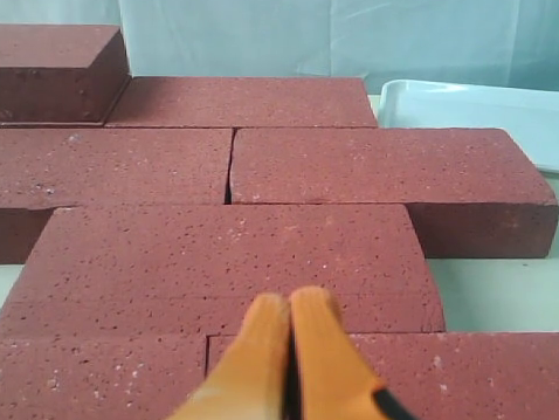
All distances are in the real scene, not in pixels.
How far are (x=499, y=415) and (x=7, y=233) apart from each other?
32.6 cm

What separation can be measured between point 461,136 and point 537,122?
0.19 m

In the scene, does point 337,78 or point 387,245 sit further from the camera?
point 337,78

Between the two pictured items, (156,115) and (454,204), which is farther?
(156,115)

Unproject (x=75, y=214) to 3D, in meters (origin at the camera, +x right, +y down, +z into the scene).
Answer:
(-0.134, 0.003, 0.386)

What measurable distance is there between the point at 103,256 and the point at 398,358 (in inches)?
7.15

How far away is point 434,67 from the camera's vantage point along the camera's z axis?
69.0 cm

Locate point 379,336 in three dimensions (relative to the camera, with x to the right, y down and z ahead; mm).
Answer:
(50, 63, 292)

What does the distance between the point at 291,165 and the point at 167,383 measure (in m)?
0.21

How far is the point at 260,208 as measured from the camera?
0.39 m

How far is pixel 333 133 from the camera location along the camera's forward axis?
48.8 centimetres

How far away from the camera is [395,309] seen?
0.32 metres

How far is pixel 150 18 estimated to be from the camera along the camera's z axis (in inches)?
25.77

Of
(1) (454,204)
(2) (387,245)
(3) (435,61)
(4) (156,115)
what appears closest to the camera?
(2) (387,245)

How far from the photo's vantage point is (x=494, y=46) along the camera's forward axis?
67.3 centimetres

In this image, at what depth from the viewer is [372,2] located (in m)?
0.65

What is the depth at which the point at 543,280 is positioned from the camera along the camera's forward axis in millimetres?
411

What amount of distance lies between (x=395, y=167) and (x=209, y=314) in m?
0.20

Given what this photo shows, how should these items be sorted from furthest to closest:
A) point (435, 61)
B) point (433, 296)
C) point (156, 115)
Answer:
point (435, 61)
point (156, 115)
point (433, 296)

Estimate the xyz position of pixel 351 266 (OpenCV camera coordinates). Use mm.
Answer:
(43, 33, 344)

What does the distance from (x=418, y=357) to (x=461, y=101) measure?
45.7 cm

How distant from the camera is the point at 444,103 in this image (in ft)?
2.17

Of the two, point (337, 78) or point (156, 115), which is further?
point (337, 78)
